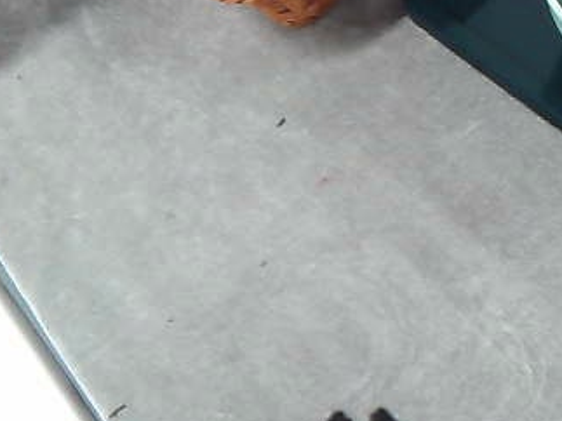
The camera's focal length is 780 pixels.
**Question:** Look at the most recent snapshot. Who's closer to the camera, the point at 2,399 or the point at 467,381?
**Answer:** the point at 467,381

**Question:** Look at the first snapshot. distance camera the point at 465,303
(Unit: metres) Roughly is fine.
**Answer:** 0.32 meters

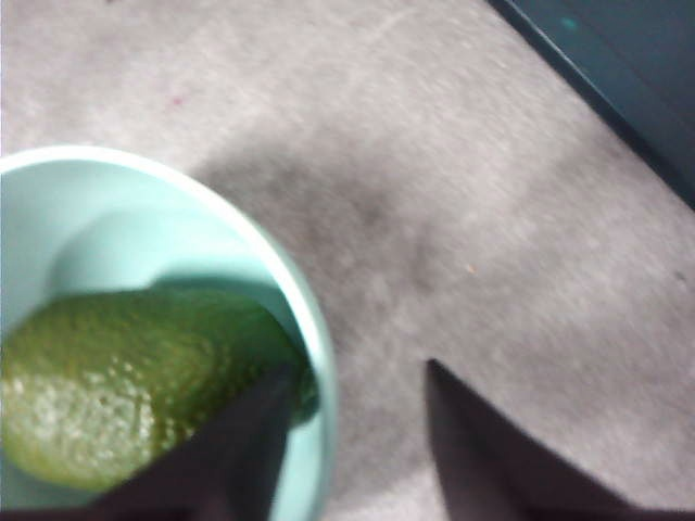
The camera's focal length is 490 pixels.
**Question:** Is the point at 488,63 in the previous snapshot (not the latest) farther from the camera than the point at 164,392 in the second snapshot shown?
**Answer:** yep

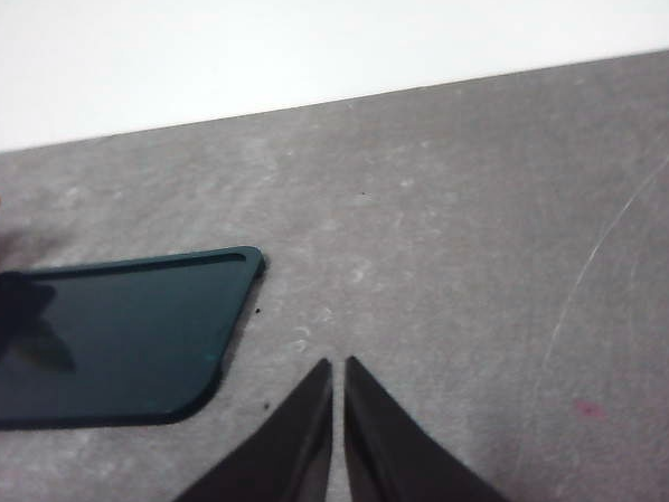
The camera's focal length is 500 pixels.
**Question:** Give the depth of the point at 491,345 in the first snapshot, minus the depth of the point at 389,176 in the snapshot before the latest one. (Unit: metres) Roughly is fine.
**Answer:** 0.16 meters

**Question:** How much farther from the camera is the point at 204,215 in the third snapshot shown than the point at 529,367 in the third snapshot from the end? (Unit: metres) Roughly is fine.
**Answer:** 0.18 meters

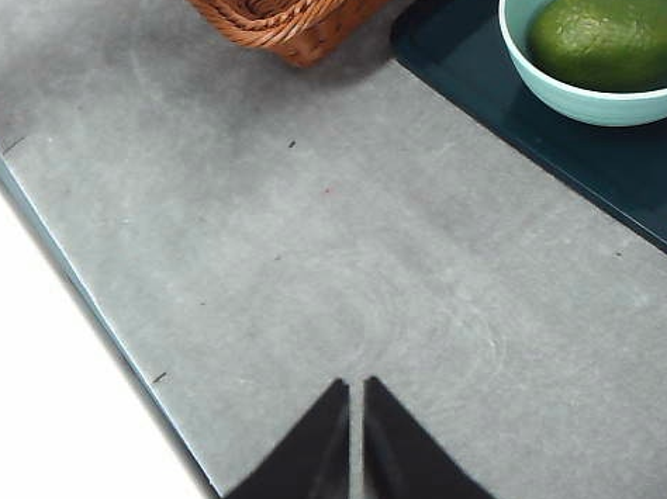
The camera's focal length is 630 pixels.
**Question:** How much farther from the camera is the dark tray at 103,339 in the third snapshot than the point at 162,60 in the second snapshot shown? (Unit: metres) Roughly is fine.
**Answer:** 0.18 meters

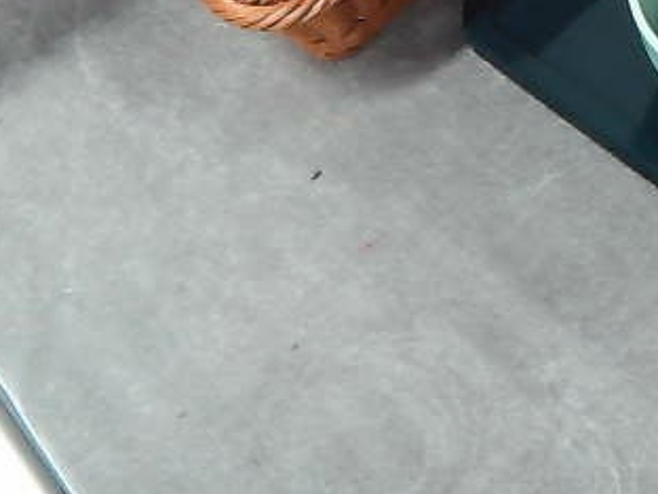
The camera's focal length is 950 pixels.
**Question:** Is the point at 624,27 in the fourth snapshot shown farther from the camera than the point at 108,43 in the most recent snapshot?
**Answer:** nope

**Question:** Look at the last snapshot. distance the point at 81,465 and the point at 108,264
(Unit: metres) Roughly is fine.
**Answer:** 0.09 meters

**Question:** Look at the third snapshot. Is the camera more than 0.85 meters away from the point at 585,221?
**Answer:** nope

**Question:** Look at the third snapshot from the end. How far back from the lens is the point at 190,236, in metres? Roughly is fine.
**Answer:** 0.45 meters

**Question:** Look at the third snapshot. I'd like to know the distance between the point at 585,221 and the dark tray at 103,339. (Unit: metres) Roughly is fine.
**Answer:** 0.34 meters

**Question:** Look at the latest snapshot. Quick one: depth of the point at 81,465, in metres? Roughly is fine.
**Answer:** 0.37 meters

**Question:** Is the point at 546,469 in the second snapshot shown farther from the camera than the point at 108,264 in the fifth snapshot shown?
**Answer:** nope

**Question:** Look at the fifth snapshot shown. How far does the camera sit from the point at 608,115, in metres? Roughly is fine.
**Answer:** 0.36 meters

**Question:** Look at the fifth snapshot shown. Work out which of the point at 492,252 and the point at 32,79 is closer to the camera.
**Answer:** the point at 492,252

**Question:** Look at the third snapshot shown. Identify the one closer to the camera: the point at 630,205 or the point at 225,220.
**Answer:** the point at 630,205

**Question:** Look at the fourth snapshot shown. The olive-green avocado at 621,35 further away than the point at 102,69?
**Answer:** nope

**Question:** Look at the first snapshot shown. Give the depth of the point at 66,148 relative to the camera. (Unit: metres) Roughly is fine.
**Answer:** 0.44 meters

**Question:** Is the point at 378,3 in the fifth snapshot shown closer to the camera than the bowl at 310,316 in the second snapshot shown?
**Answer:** nope

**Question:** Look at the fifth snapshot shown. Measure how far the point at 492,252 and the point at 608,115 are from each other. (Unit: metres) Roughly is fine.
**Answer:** 0.07 meters

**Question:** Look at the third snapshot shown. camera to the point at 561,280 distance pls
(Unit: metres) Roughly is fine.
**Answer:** 0.30 meters

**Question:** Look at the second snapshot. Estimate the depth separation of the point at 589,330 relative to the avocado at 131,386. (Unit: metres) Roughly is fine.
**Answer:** 0.03 meters

